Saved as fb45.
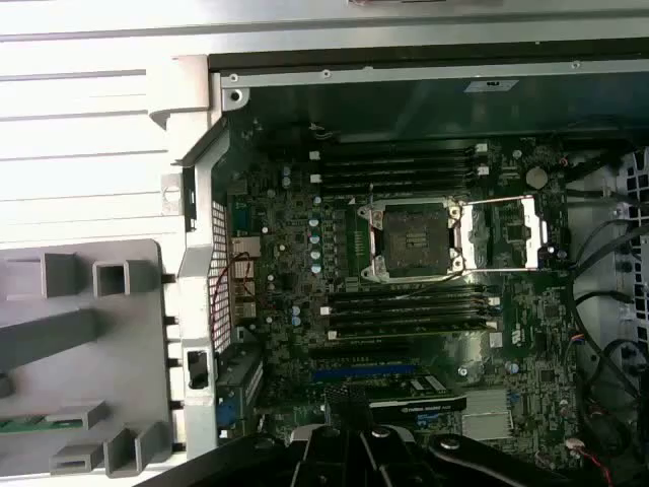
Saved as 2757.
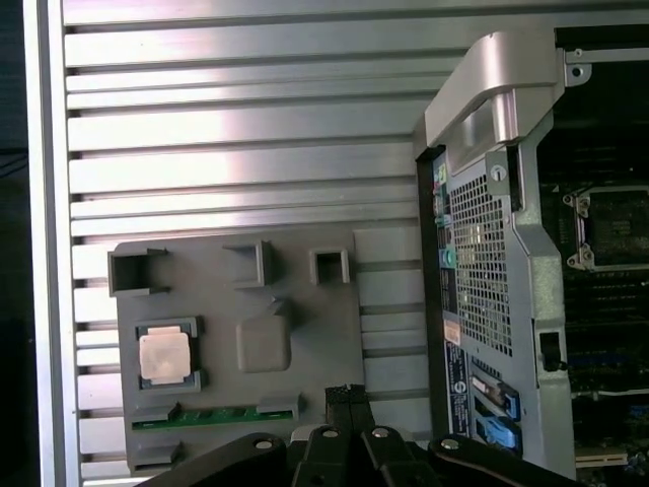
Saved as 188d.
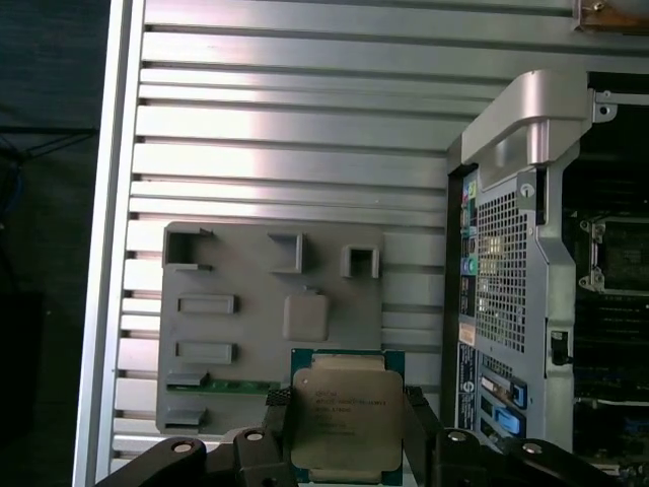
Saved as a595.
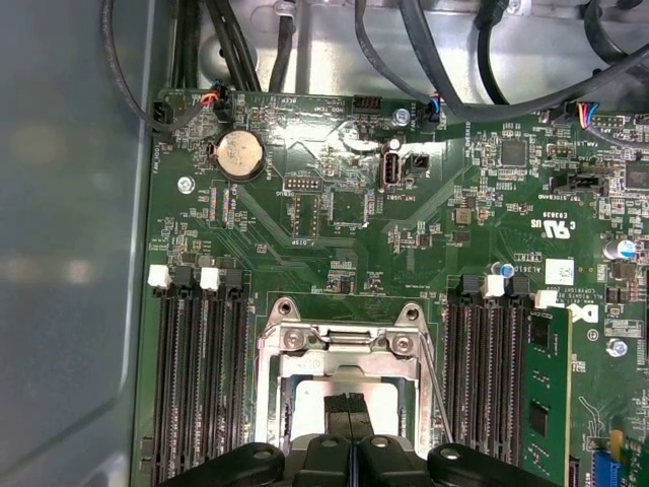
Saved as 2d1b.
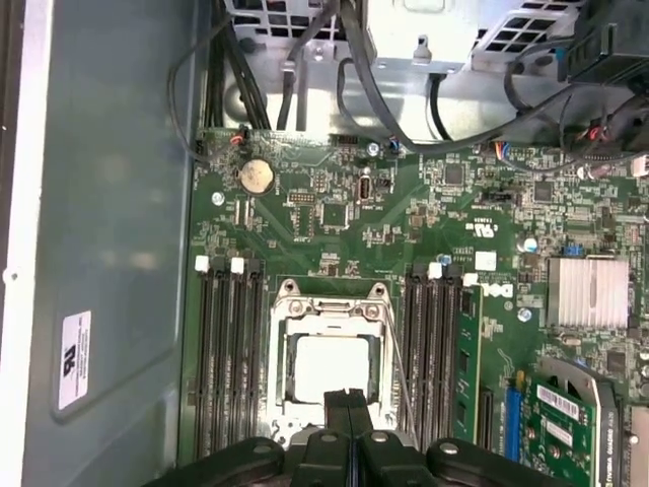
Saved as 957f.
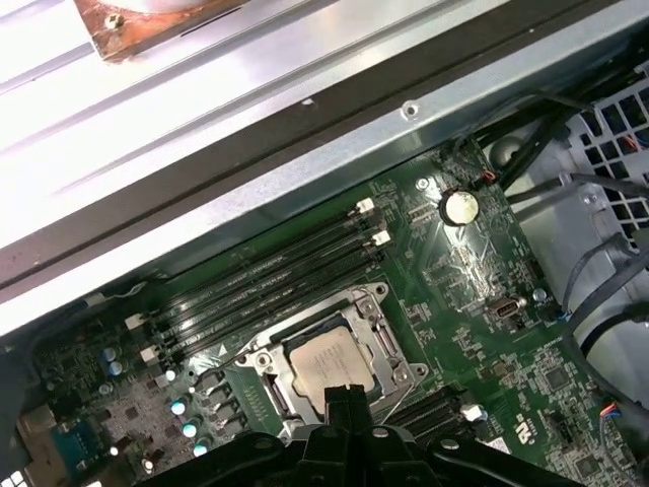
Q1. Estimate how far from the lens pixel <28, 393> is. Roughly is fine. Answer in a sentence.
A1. The distance from the camera to pixel <28, 393> is 0.23 m.

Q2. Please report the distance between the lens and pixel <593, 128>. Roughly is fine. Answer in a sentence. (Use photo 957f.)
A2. The camera depth at pixel <593, 128> is 0.24 m.

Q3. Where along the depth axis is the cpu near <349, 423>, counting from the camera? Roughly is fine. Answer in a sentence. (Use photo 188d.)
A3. The camera is separated from the cpu near <349, 423> by 0.15 m.

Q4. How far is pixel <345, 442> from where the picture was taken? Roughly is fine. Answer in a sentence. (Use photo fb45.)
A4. From where the picture was taken, pixel <345, 442> is about 0.11 m away.

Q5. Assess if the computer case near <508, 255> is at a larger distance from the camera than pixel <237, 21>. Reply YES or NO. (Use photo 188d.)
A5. NO

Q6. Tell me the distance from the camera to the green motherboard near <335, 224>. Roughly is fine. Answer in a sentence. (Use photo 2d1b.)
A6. The green motherboard near <335, 224> is at a depth of 0.25 m.

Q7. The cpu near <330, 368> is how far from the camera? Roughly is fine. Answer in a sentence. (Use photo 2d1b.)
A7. The distance from the camera to the cpu near <330, 368> is 0.24 m.

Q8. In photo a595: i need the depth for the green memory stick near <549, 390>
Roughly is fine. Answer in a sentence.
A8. The green memory stick near <549, 390> has a depth from the camera of 0.15 m.

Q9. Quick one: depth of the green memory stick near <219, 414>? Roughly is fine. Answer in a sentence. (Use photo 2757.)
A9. Relative to the camera, the green memory stick near <219, 414> sits at a depth of 0.35 m.

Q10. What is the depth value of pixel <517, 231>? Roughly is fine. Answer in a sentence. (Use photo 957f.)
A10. The range from the camera to pixel <517, 231> is 0.25 m.

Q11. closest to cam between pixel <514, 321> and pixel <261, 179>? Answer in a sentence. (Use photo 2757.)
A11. Pixel <514, 321> and pixel <261, 179> differ in depth, and the closer of them is pixel <514, 321>.

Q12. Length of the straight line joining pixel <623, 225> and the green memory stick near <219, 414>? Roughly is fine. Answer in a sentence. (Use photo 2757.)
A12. The segment joining pixel <623, 225> and the green memory stick near <219, 414> has a length of 0.39 m.

